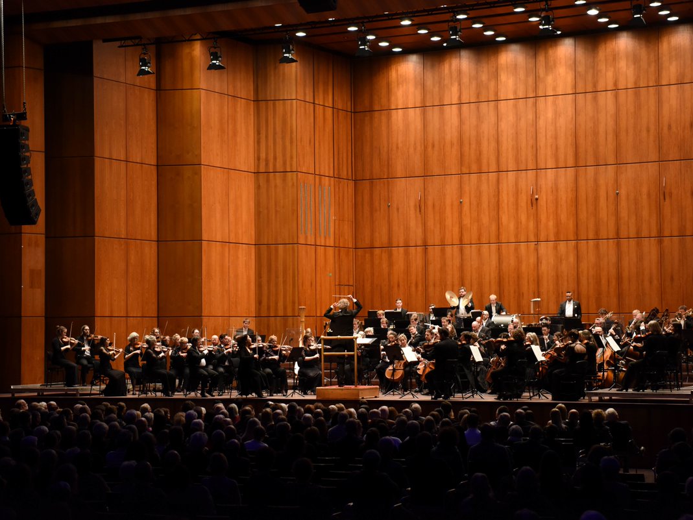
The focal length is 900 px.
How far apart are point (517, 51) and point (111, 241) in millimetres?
9942

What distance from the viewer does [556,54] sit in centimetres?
2014

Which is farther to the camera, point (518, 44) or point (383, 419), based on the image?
point (518, 44)

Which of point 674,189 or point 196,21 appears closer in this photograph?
point 196,21

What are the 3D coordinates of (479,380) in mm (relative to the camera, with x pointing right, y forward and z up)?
(2241, 15155, -2028)

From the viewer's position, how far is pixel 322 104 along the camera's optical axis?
21.0 m

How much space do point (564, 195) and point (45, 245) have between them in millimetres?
11155

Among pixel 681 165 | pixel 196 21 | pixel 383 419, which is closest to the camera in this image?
pixel 383 419

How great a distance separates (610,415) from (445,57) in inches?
509

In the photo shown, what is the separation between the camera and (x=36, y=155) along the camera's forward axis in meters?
17.3

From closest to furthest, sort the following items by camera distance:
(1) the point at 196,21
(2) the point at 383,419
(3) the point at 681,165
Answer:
(2) the point at 383,419 → (1) the point at 196,21 → (3) the point at 681,165

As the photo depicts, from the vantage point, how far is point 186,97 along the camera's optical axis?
19.3 metres

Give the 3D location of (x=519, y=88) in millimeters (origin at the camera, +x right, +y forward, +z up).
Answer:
(3935, 20419, 3898)

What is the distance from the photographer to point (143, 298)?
62.5 ft

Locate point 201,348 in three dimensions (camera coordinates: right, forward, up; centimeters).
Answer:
(-263, 1625, -161)

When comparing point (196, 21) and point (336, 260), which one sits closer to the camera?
point (196, 21)

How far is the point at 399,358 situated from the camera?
1455 cm

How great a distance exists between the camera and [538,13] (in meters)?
18.5

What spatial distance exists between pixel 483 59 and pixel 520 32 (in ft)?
3.66

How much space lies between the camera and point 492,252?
67.5 feet

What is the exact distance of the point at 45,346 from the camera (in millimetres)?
17942

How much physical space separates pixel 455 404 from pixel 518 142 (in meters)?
8.90

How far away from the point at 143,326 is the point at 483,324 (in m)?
7.21
